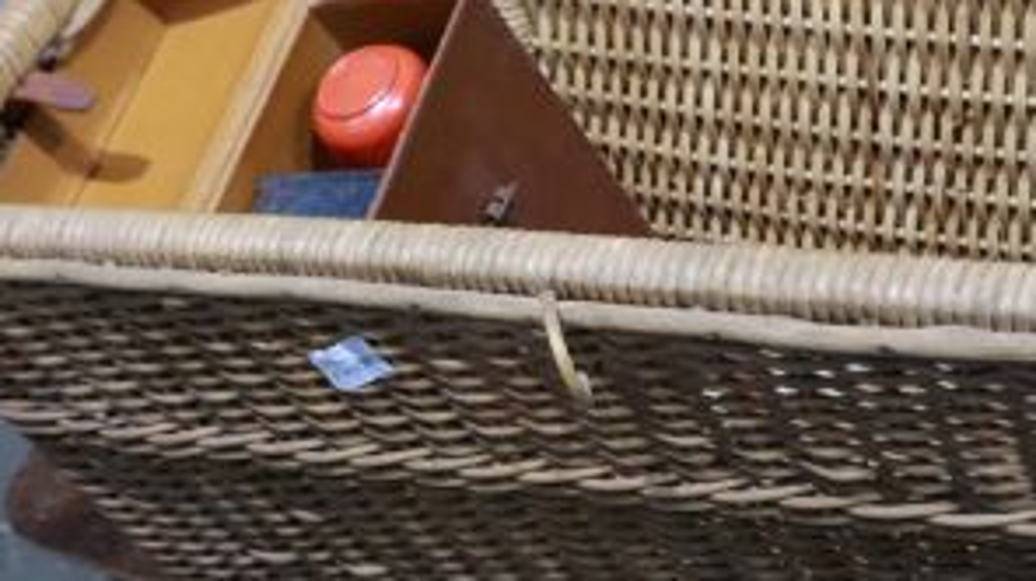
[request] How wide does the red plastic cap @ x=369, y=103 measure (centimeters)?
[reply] 5 centimetres
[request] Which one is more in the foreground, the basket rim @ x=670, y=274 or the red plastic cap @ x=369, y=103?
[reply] the basket rim
